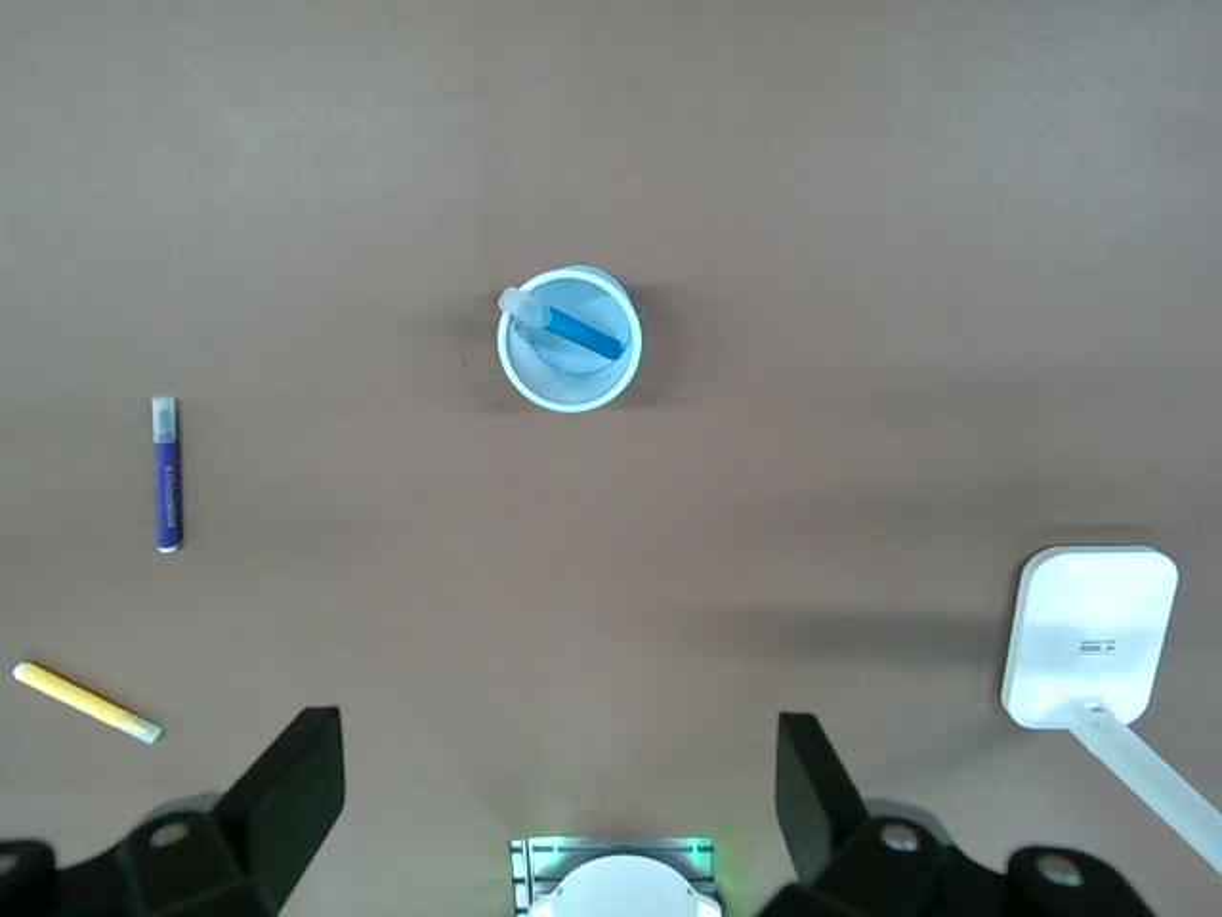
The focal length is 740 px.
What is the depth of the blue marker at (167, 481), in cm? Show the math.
Real size ≈ 12.8 cm
Edge pixels: (164, 398), (170, 551)
Apparent size = sqrt((170 - 164)^2 + (551 - 398)^2) = 153 px
Depth = focal length * real size / apparent size = 740 * 12.8 / 153 = 61.9 cm
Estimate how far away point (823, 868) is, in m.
0.105
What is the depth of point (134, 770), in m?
0.691
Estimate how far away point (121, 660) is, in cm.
65.5
